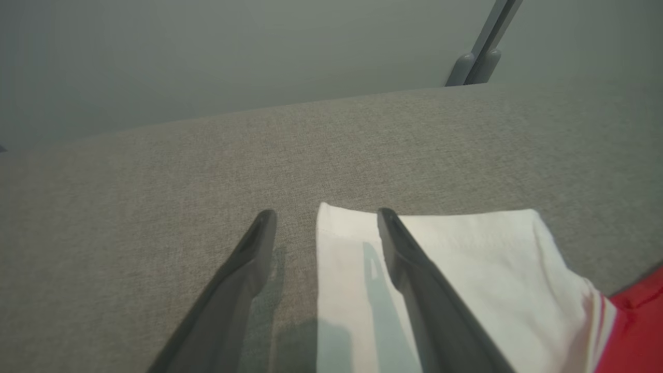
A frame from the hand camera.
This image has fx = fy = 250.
The spot at (49, 251) and the spot at (207, 306): which one is nearer to the camera?

the spot at (207, 306)

Which is closer to the camera if you compare the white cotton sleeve at (487, 259) and the spot at (601, 224)?

the white cotton sleeve at (487, 259)

Say how far the white cotton sleeve at (487, 259) is from the spot at (601, 224).

102 millimetres

which is nearer, the spot at (104, 336) or the spot at (587, 223)

the spot at (104, 336)

